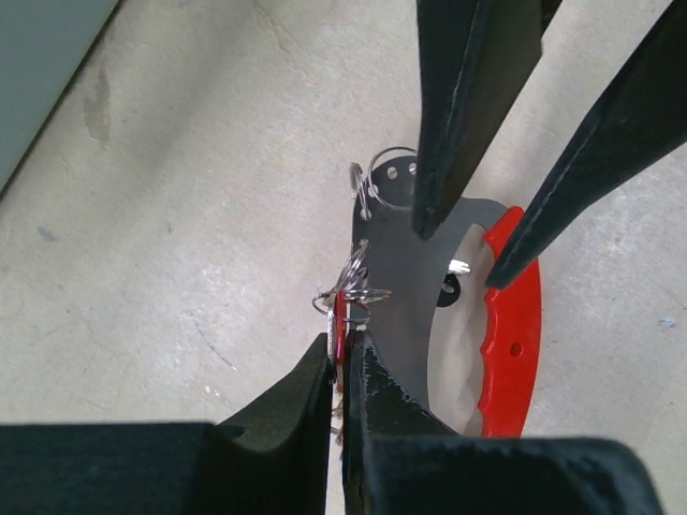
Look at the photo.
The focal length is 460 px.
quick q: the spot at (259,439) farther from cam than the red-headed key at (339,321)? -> no
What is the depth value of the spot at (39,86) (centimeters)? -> roughly 20.6 centimeters
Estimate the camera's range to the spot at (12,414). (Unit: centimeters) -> roughly 23.9 centimeters
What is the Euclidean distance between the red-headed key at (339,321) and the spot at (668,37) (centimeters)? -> roughly 9.5 centimeters
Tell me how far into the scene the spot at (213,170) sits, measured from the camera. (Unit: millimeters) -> roughly 218 millimeters
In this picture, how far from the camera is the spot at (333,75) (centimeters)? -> roughly 20.7 centimeters
